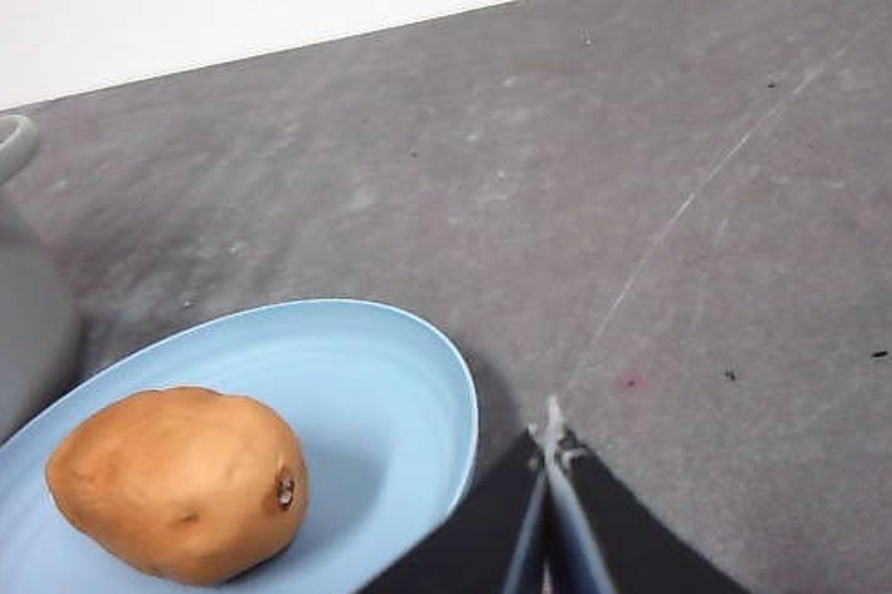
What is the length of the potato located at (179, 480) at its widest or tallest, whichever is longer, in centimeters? Approx. 8.6 centimeters
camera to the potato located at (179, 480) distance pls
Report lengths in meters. Approx. 0.239 meters
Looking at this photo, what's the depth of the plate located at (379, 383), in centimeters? Approx. 33.1 centimeters
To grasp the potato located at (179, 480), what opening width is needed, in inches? Approx. 2.3 inches
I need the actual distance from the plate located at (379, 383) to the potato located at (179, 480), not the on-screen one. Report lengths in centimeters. Approx. 10.1 centimeters
